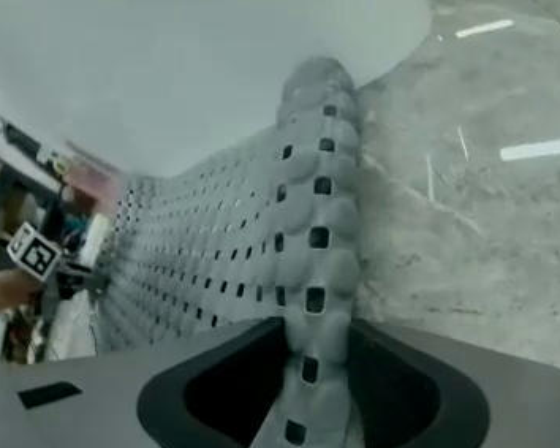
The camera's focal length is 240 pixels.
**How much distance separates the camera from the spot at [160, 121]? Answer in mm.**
Around 297 mm.

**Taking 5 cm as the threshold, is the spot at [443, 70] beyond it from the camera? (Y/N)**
Y.

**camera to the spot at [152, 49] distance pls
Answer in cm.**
Around 20.1 cm.

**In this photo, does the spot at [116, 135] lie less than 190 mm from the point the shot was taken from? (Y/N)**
N.

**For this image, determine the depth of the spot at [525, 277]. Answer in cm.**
Around 6.7 cm.

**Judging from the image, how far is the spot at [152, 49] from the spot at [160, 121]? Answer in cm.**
Around 10.8 cm.

